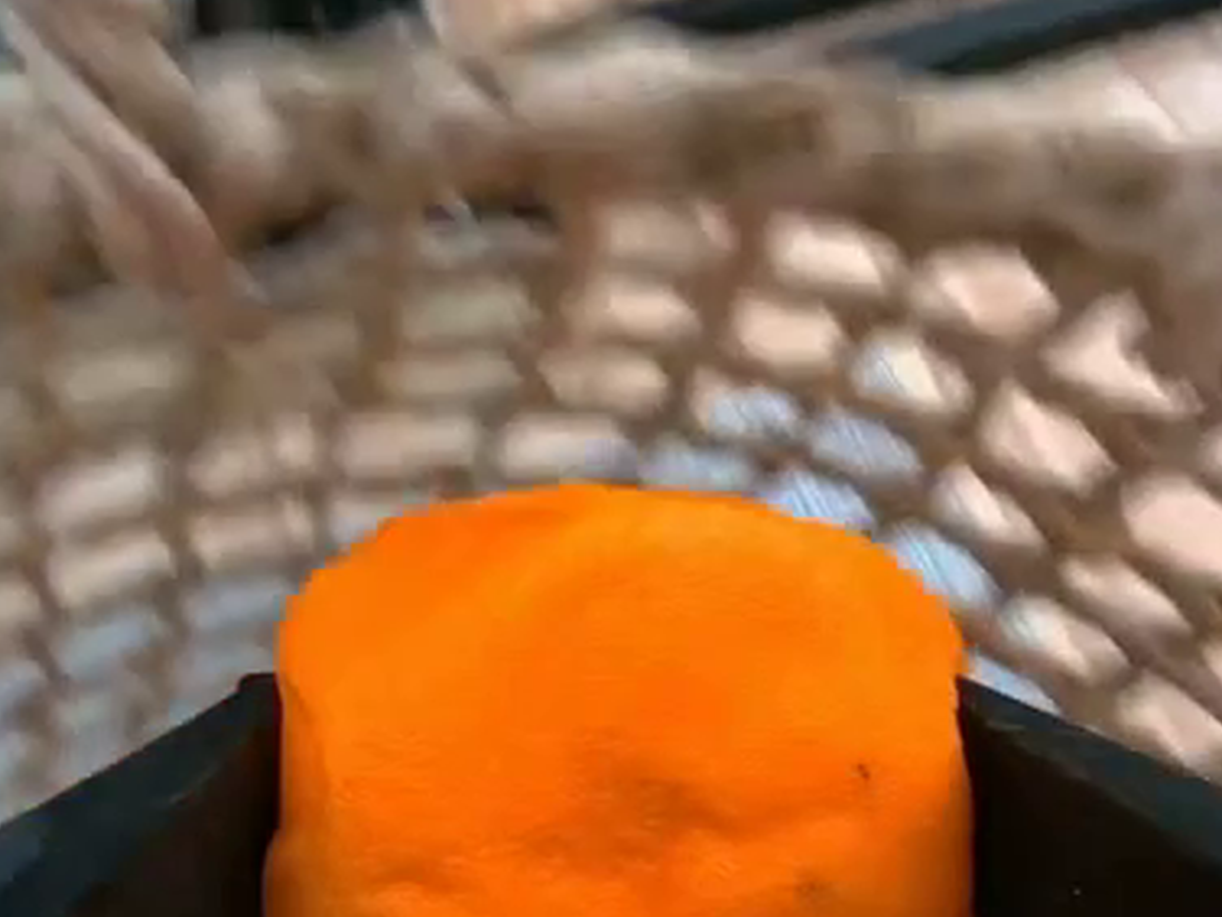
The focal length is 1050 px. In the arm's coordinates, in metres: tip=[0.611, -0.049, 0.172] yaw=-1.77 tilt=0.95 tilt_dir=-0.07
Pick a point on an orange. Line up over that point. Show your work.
Orange: pixel (612, 808)
Where the gripper would land: (626, 713)
Offset right in the image ≈ -0.001 m
Offset up in the image ≈ -0.015 m
Image right, in the arm's axes = (cos(yaw), sin(yaw)) = (cos(-1.77), sin(-1.77)) = (-0.198, -0.980)
Image up, in the arm's axes = (-sin(yaw), cos(yaw)) = (0.980, -0.198)
Move = offset right × image right + offset up × image up = -0.001 × (-0.198, -0.980) + (-0.015) × (0.980, -0.198) = (-0.015, 0.004) m
Goal = tip + move = (0.611, -0.049) + (-0.015, 0.004) = (0.596, -0.045) m
Length of the move = √((-0.015)² + 0.004²) = 0.016 m
Already lined up (within 0.02 m)? 0.016 < 0.02, so yes
